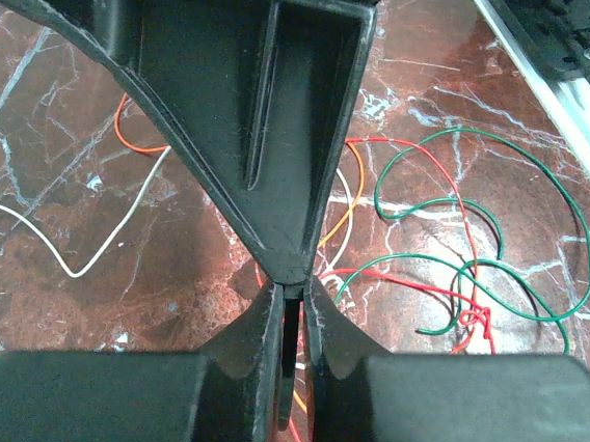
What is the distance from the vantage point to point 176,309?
222 mm

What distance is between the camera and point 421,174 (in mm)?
260

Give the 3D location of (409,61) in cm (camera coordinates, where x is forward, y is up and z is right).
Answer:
(30.9, 12.0, 8.7)

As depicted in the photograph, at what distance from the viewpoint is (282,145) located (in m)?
0.106

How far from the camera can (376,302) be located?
0.221m

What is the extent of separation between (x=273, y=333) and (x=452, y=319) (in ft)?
0.511

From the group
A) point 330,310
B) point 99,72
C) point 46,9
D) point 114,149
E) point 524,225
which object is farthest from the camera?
point 99,72

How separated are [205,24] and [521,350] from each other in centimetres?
21.1

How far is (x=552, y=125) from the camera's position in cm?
27.7

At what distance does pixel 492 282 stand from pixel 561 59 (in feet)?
0.605

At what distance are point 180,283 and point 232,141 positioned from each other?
145 millimetres

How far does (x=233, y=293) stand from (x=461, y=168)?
16.4 cm

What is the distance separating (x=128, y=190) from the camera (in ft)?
0.853

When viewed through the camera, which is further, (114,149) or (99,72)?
(99,72)

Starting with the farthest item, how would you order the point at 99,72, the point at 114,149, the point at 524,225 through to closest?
the point at 99,72, the point at 114,149, the point at 524,225

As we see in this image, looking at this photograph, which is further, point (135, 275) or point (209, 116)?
point (135, 275)

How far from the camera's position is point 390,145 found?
272 millimetres

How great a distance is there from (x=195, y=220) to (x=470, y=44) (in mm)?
249

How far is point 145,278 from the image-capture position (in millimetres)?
231

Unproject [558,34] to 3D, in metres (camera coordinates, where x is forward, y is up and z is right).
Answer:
(0.303, 0.139, 0.196)

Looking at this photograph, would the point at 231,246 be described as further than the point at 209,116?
Yes

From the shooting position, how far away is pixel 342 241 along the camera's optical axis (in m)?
0.239

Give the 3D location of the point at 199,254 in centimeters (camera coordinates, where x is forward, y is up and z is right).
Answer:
(23.7, -2.0, -5.6)
